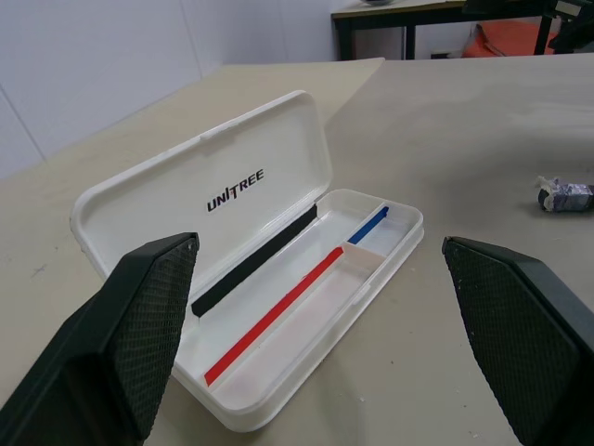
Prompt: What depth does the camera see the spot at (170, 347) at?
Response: 0.081 m

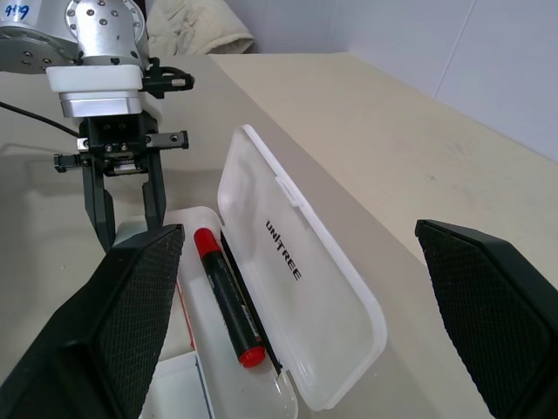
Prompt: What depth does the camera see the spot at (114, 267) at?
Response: 0.069 m

